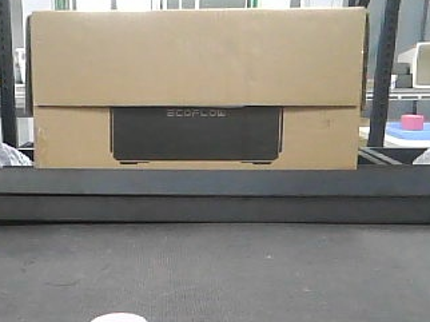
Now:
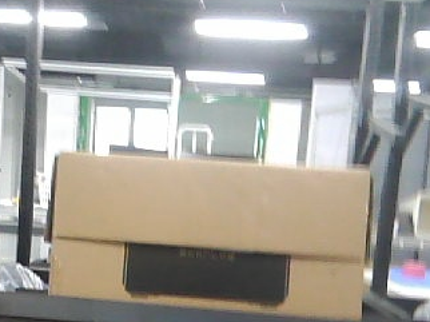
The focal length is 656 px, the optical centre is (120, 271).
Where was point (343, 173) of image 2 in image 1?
[337, 11]
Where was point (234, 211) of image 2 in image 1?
[222, 63]
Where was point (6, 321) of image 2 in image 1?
out of view
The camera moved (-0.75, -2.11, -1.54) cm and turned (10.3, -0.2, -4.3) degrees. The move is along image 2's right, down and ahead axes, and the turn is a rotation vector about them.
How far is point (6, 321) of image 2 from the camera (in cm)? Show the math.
Same point in image 1: out of view, so can't triangulate
Depth ≈ 99.5 cm
